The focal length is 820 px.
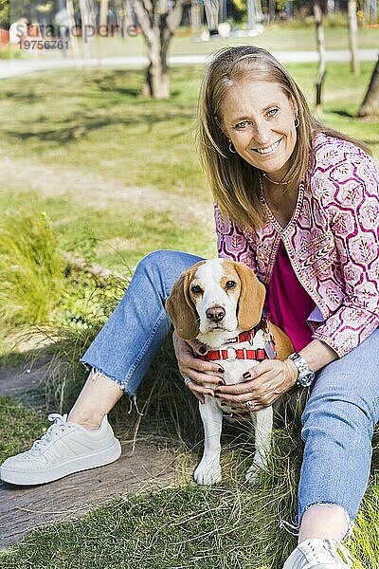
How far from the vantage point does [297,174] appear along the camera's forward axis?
8.46 ft

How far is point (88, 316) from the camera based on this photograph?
3.91 m

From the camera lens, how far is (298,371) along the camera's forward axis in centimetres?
251

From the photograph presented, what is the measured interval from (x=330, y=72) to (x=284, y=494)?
490 cm

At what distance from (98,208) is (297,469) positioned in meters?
4.94

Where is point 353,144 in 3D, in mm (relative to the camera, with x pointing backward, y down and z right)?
(-2615, -446, 525)

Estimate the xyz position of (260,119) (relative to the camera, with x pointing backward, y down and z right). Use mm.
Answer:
(-2473, -496, 213)

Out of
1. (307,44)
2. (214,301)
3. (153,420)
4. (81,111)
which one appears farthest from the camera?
(81,111)

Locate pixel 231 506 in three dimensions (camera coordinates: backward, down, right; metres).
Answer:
(-2.54, 0.69, 0.13)

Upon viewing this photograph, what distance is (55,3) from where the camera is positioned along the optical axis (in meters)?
7.38

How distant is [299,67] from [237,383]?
15.4 feet

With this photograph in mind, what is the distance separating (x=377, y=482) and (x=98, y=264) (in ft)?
8.75

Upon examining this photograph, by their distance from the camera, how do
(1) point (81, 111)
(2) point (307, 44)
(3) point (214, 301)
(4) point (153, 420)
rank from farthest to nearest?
1. (1) point (81, 111)
2. (2) point (307, 44)
3. (4) point (153, 420)
4. (3) point (214, 301)

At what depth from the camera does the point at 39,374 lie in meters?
3.88

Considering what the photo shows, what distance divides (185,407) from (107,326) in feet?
1.62

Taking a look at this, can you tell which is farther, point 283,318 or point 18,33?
point 18,33

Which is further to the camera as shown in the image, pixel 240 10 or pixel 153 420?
pixel 240 10

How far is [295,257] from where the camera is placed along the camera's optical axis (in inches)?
105

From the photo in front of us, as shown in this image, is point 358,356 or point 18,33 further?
point 18,33

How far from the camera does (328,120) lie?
6465 mm

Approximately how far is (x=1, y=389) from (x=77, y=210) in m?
3.41

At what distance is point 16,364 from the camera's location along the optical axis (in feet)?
13.4

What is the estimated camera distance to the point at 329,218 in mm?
2498
